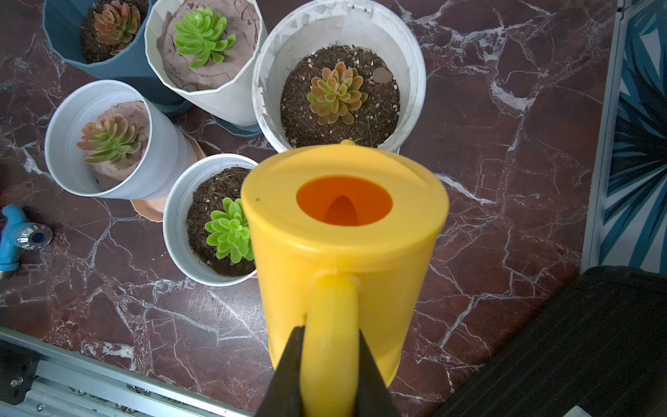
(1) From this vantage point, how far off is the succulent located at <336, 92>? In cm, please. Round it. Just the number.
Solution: 25
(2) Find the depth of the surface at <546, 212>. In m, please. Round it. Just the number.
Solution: 0.34
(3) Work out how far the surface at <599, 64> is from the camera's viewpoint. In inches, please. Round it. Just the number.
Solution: 14
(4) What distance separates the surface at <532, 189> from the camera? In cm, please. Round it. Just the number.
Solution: 34
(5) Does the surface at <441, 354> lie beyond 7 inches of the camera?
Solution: Yes
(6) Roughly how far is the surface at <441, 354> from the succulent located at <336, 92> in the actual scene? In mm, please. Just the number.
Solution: 351
